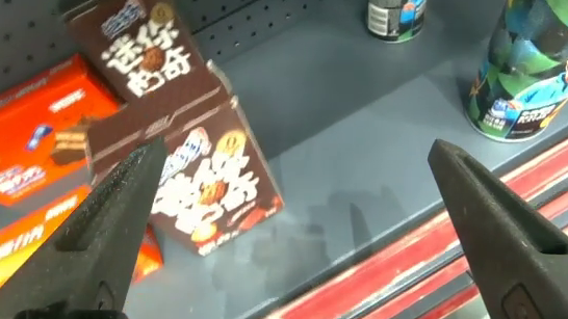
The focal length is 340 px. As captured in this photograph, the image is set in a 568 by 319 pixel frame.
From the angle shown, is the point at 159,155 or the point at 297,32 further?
the point at 297,32

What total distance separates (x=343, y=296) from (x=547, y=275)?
0.23 meters

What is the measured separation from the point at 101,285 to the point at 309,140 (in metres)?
0.30

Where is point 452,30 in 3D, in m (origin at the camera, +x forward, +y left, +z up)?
(0.396, -0.189, 0.145)

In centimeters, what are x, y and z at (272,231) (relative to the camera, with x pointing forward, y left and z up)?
(31.0, 1.1, -6.5)

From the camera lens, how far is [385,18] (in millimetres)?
378

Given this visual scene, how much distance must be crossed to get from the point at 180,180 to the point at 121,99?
21.9 centimetres

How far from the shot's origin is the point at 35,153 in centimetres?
35.4

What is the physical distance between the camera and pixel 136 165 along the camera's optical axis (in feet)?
0.32

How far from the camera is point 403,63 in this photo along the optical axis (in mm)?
386

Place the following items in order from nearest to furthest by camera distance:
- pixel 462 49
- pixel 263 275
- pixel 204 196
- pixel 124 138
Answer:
pixel 124 138, pixel 204 196, pixel 263 275, pixel 462 49

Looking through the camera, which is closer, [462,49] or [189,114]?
[189,114]

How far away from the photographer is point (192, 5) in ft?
1.24

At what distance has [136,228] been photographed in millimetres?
92

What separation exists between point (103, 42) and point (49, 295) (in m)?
0.31

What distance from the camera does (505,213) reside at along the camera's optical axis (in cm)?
9.1

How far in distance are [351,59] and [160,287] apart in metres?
0.32

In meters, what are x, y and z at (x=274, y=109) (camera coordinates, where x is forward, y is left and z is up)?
(0.387, 0.011, 0.056)

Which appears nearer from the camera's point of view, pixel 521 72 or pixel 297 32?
pixel 521 72

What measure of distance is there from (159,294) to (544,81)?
0.35 m

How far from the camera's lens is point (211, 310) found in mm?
282

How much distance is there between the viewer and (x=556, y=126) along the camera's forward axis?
1.015 ft

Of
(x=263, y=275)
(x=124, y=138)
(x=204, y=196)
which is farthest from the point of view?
(x=263, y=275)
